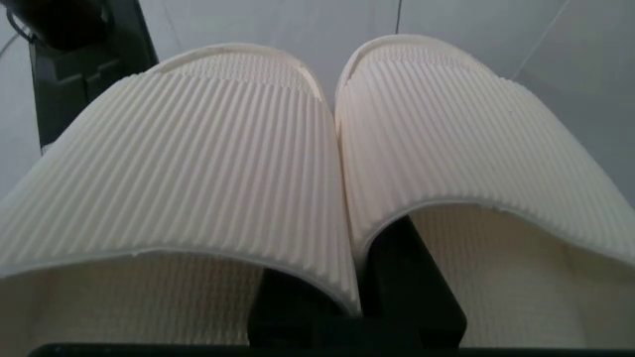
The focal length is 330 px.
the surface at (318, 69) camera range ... 703 mm
